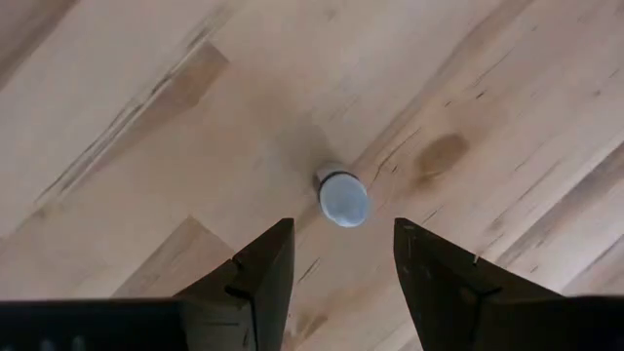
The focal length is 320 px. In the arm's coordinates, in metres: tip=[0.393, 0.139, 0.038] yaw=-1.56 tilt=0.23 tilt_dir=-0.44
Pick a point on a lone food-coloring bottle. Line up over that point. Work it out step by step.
Lone food-coloring bottle: pixel (341, 198)
Where the gripper would land: (344, 225)
Error right in the picture ≈ 0.000 m
Error up in the picture ≈ 0.010 m
Picture right, in the arm's axes = (cos(yaw), sin(yaw)) = (cos(-1.56), sin(-1.56)) = (0.011, -1.000)
Picture up, in the arm's axes = (-sin(yaw), cos(yaw)) = (1.000, 0.011)
Move = error right · picture right + error up · picture up = 0.000 · (0.011, -1.000) + 0.010 · (1.000, 0.011) = (0.010, 0.000) m
Goal = tip + move = (0.393, 0.139) + (0.010, 0.000) = (0.403, 0.139) m
Distance to move = √(0.010² + 0.000²) = 0.010 m
Lined up to begin with (within 0.02 m)? 0.010 < 0.02, so yes
